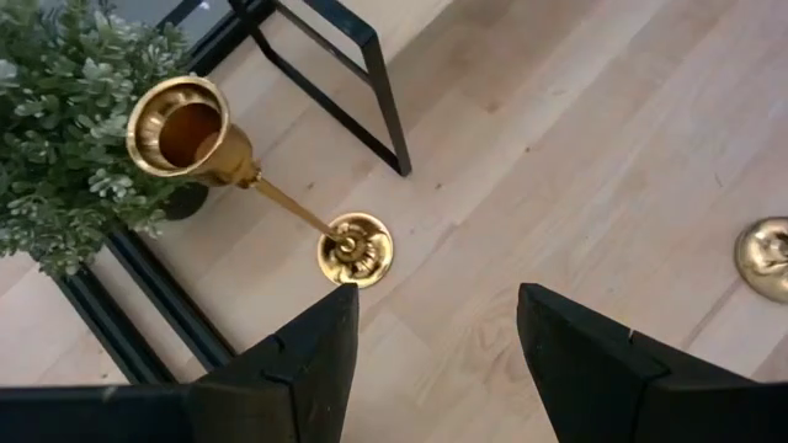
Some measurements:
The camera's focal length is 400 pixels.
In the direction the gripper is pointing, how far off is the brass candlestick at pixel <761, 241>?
around 0.188 metres
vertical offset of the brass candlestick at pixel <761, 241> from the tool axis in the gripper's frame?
down 0.061 metres
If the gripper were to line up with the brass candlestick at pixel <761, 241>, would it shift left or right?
right
